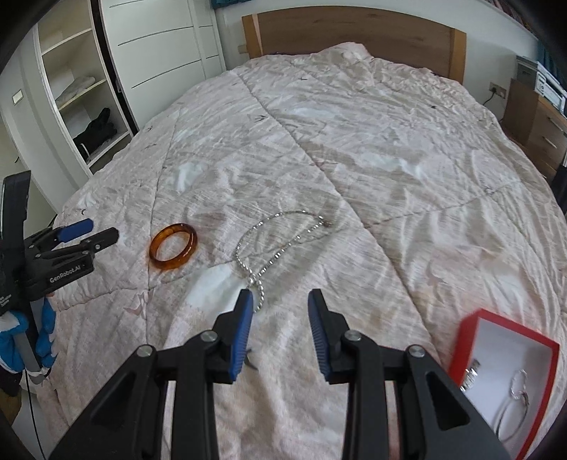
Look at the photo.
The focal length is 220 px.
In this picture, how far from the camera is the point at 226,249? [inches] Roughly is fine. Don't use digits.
ten inches
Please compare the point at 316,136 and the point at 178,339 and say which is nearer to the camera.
the point at 178,339
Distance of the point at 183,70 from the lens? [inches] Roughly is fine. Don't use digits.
forty inches
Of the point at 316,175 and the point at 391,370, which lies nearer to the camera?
the point at 391,370
